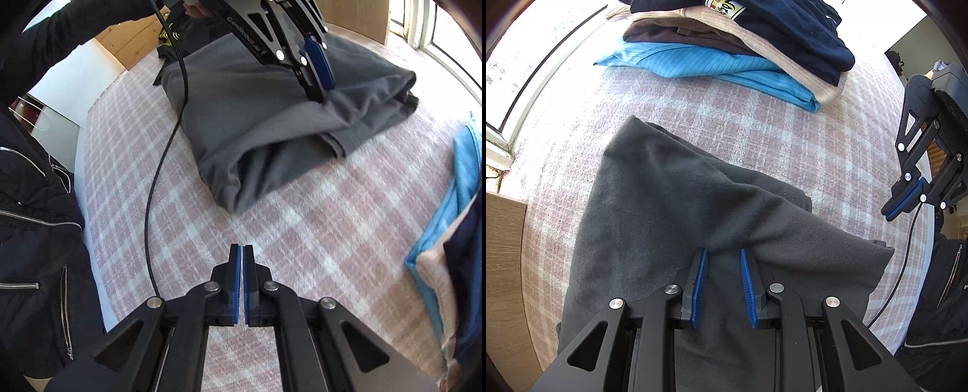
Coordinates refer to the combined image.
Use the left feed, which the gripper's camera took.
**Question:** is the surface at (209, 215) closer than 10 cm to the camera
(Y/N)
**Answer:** N

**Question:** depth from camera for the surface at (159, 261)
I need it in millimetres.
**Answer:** Its depth is about 190 mm.

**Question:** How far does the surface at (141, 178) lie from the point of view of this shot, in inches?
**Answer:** Its depth is about 9.5 in.

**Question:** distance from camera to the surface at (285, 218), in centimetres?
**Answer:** 15.8 cm or so.

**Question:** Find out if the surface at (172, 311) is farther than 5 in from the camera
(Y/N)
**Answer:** N

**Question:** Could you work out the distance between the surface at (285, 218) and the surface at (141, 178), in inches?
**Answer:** Straight line: 8.2 in.

